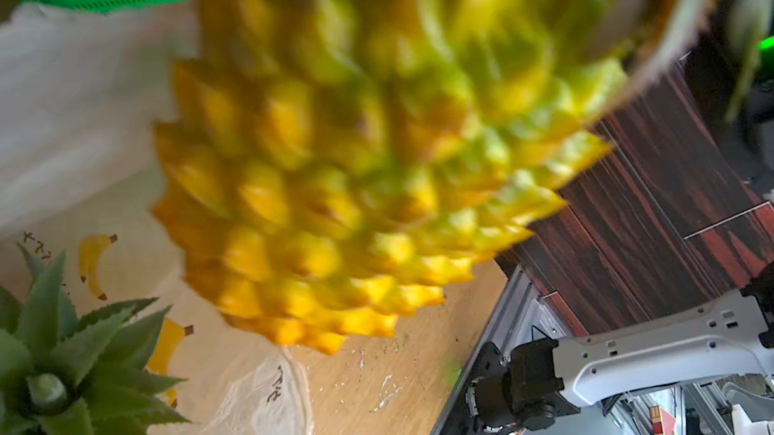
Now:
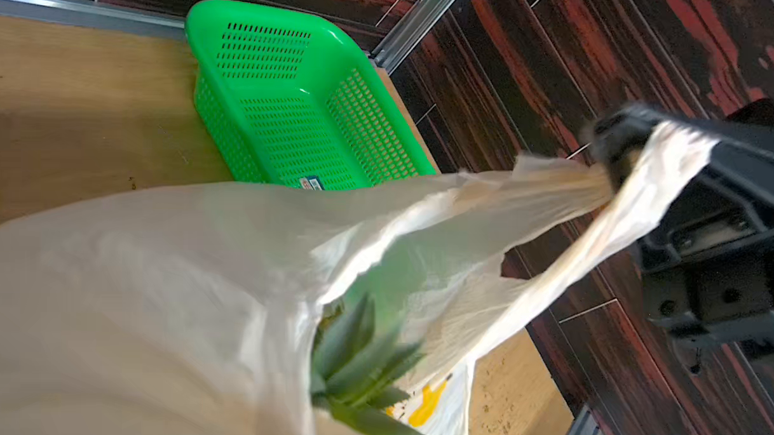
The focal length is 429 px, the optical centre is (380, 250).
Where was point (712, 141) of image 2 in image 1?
moved
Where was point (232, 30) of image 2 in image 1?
out of view
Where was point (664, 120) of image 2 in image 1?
moved
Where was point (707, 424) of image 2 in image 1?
[621, 259]
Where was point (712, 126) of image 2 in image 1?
moved
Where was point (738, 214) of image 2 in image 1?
moved
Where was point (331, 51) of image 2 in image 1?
out of view
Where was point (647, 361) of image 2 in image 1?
[566, 213]
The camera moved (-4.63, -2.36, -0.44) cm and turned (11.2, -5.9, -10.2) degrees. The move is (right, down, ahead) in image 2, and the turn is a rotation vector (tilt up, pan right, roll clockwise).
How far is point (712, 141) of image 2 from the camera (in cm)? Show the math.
In image 1: it moved, so can't triangulate
Depth ≈ 15.8 cm
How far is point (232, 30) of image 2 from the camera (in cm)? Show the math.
In image 1: out of view, so can't triangulate
Depth ≈ 46.5 cm
